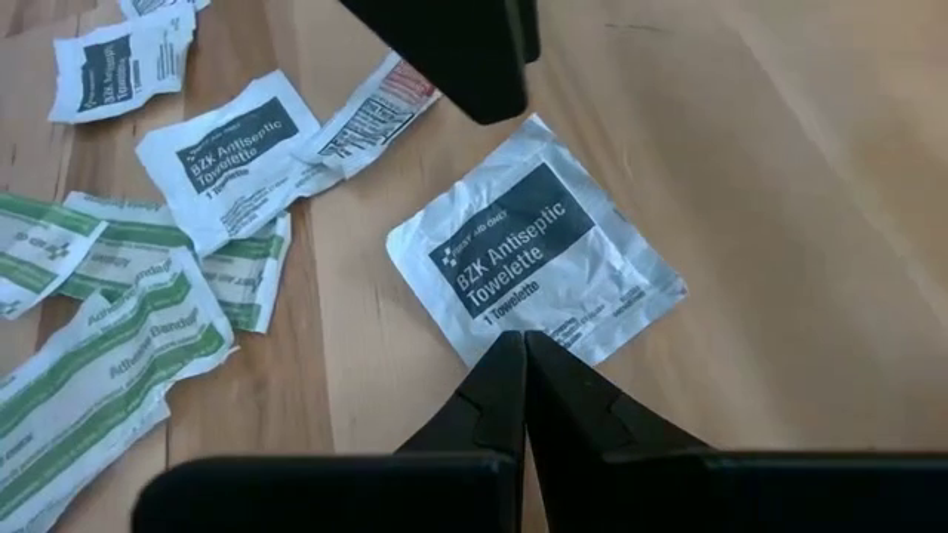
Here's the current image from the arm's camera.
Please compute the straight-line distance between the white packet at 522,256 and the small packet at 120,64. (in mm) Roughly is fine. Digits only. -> 141
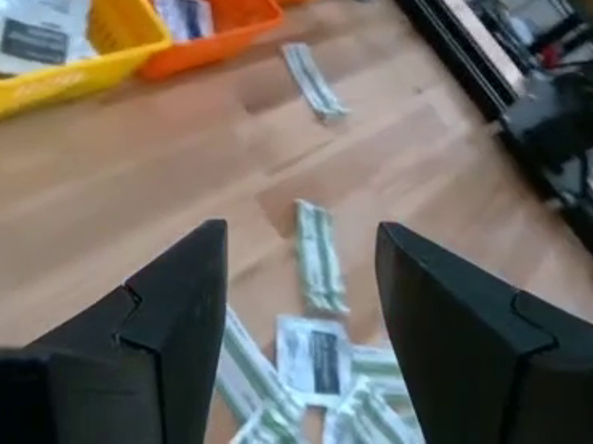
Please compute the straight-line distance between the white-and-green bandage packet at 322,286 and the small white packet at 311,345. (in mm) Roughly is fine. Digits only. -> 44
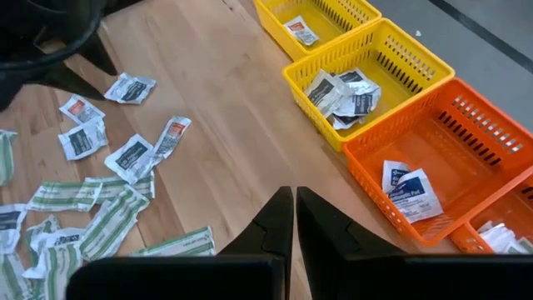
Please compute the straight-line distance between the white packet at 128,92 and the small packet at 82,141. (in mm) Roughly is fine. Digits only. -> 89
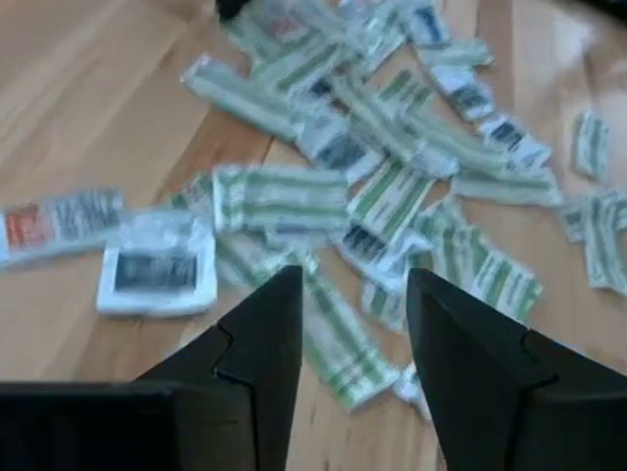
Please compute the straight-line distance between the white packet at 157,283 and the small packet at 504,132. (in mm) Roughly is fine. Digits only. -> 299
